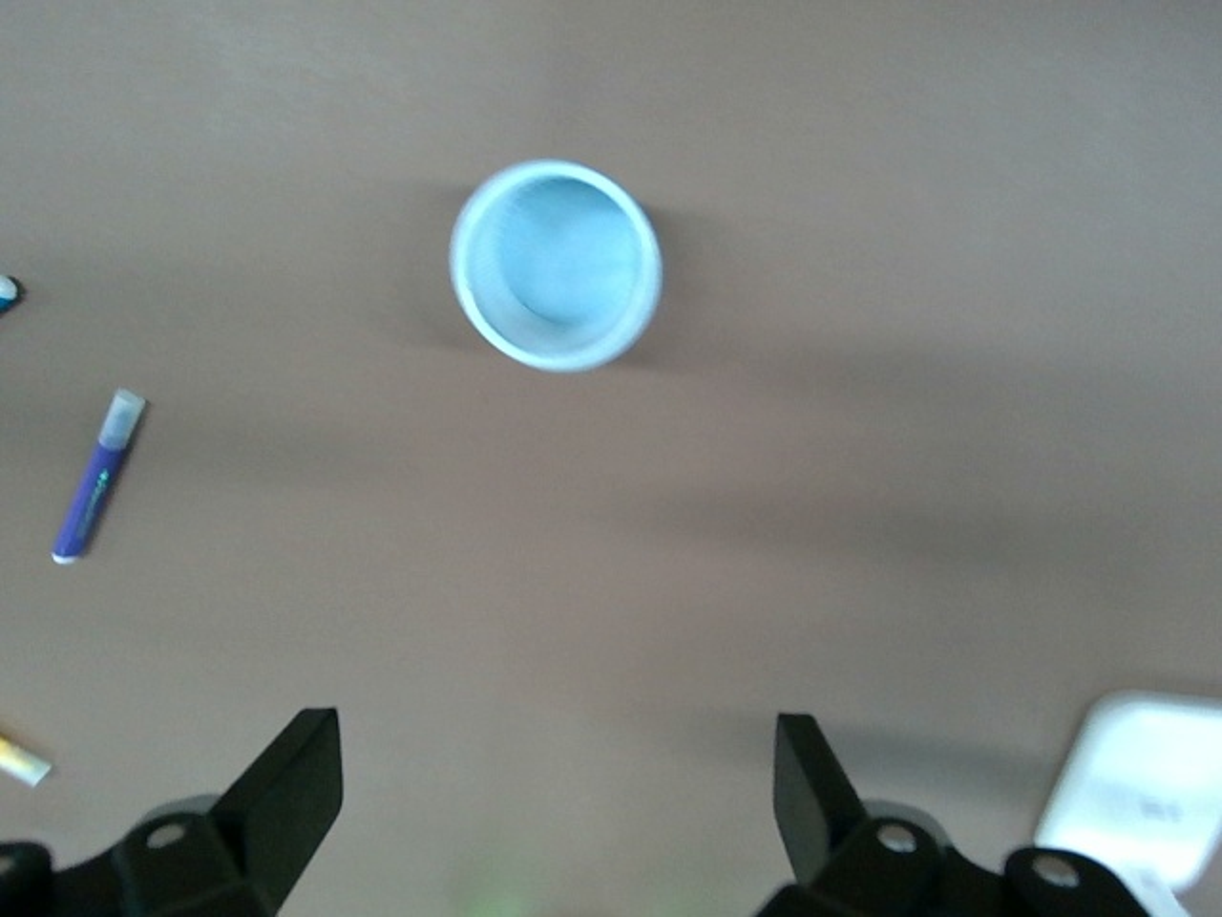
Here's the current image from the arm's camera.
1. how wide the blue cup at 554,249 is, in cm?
Somewhere near 9.3 cm.
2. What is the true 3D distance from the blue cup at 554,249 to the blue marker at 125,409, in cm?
I get 28.3 cm.
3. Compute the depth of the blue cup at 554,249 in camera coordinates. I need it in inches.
About 16.4 in from the camera.
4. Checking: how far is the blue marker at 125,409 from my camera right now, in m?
Close to 0.450 m.
